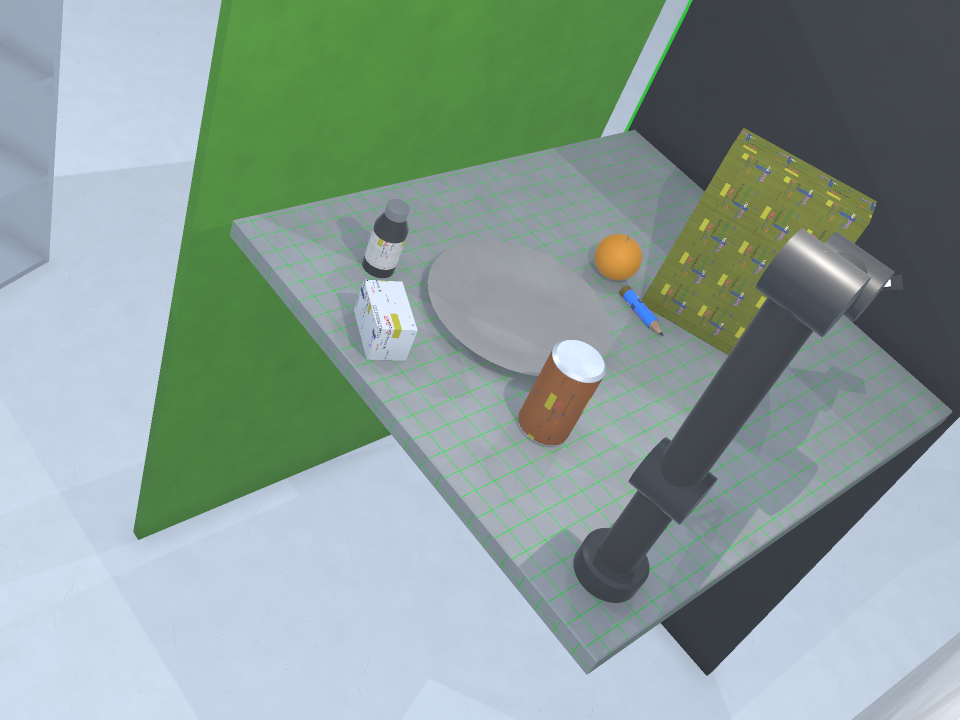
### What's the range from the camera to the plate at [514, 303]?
1.41 metres

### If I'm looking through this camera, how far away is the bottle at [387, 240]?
1.32 metres

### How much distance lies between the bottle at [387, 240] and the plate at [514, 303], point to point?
0.20 metres

